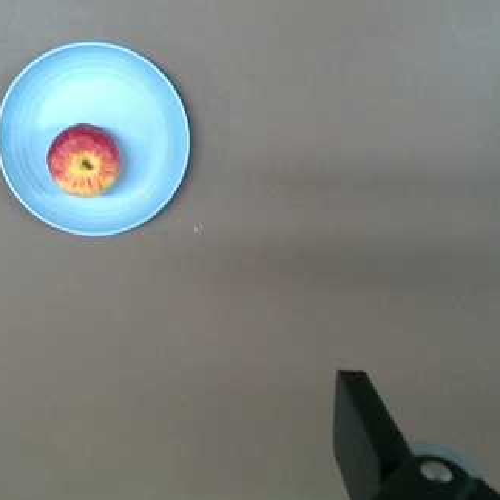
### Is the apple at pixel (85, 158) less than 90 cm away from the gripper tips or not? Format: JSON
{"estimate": true}

